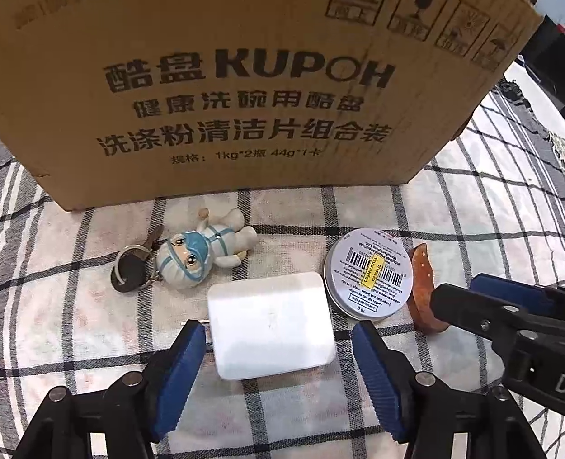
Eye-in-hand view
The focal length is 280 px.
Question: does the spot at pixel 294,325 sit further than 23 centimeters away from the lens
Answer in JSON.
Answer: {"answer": false}

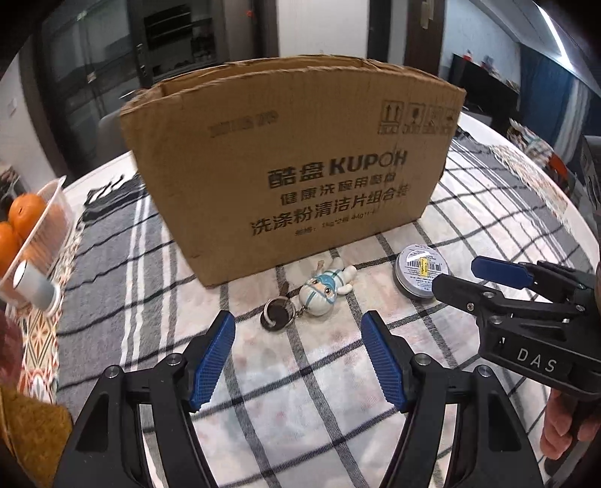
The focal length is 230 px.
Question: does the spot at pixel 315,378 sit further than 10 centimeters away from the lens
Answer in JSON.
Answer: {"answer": true}

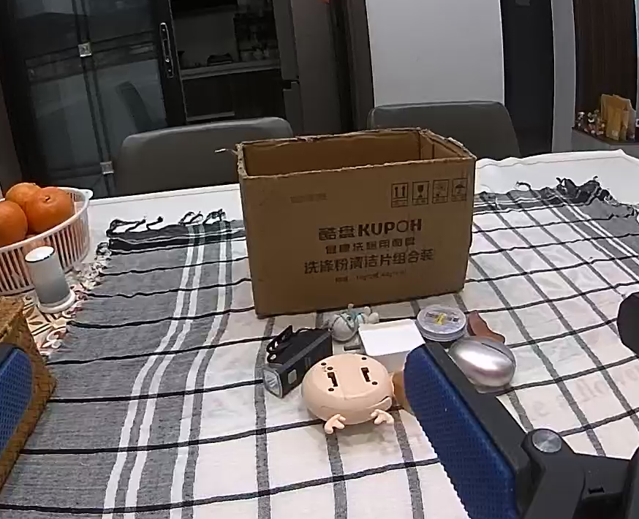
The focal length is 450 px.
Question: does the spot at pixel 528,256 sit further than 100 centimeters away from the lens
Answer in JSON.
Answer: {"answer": false}

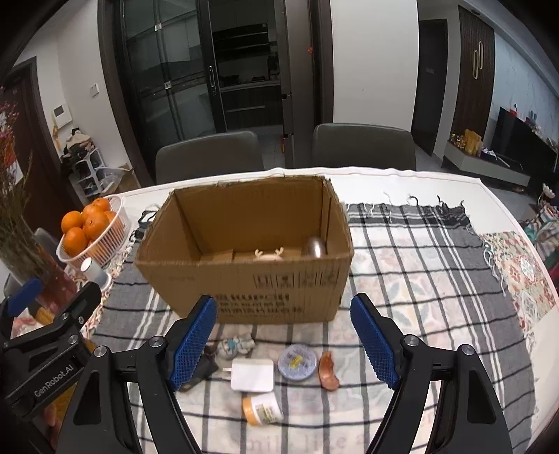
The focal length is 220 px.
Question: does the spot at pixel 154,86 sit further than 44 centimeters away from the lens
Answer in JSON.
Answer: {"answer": true}

